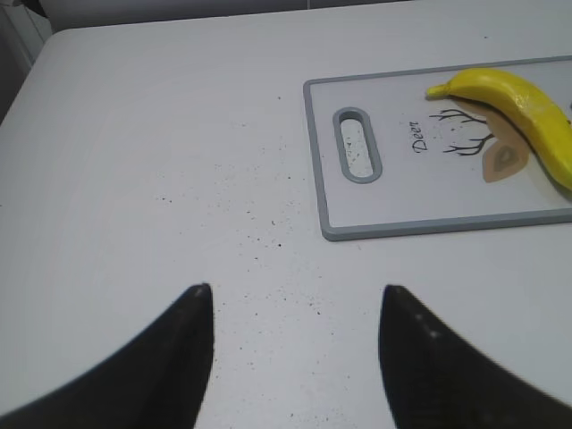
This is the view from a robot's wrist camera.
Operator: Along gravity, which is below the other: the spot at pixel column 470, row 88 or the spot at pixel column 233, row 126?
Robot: The spot at pixel column 233, row 126.
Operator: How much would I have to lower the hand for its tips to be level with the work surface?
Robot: 9 inches.
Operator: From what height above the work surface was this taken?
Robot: 13 inches.
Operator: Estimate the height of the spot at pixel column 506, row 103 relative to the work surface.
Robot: 1 inch.
